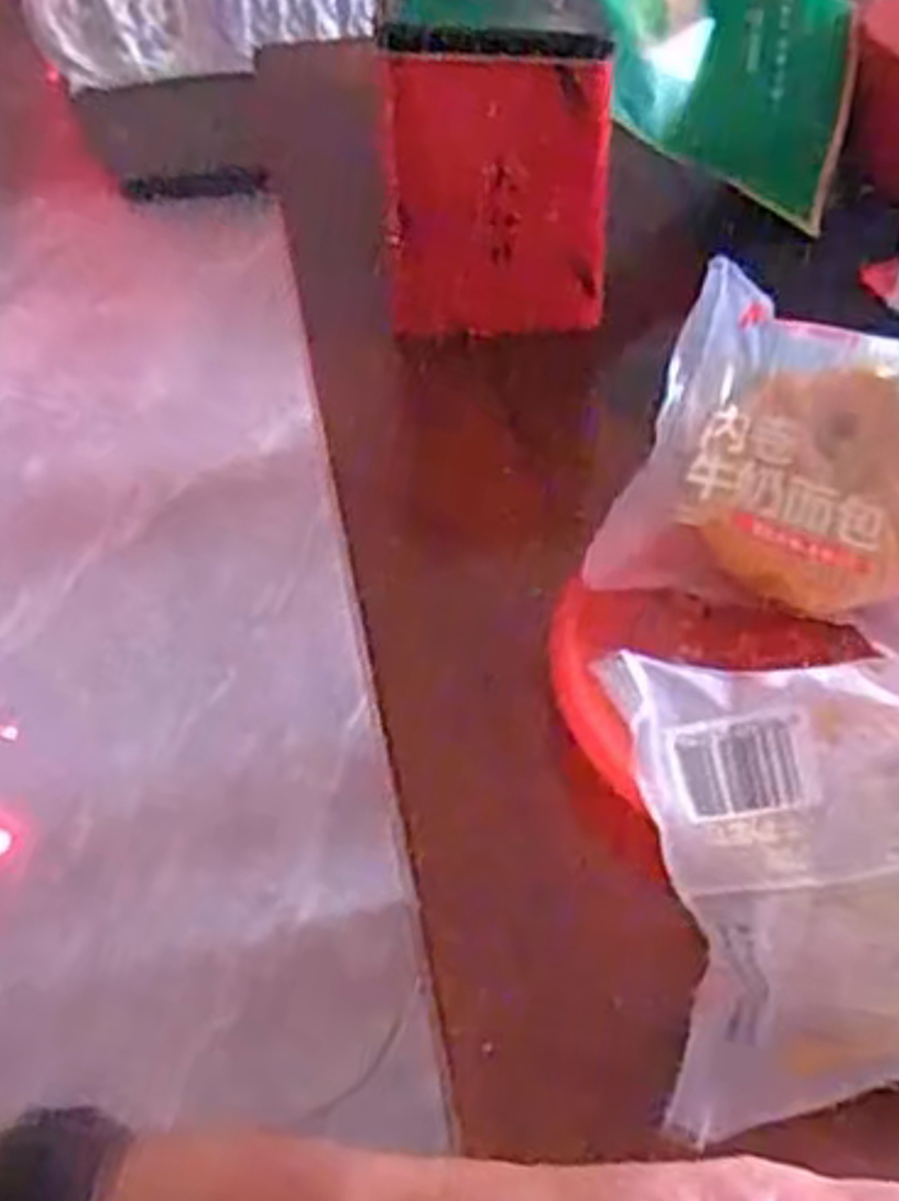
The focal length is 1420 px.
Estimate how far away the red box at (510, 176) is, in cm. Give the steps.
Opposite edges: (496, 50), (494, 340)
True size ~ 11.8 cm
Size in pixels = sqrt((496 - 494)**2 + (340 - 50)**2) = 290 px
Distance = focal length * true size / size in pixels = 1420 * 11.8 / 290 = 57.8 cm
